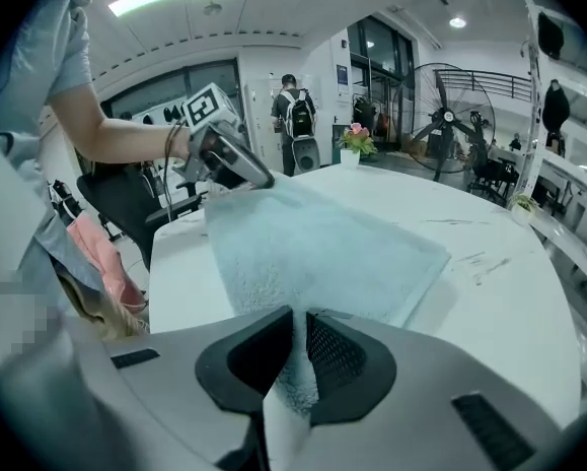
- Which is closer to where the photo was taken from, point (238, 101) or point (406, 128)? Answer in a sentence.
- That would be point (238, 101).
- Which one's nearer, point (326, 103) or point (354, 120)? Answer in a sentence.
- It's point (326, 103).
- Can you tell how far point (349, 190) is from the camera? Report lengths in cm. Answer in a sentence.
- It's roughly 34 cm from the lens.
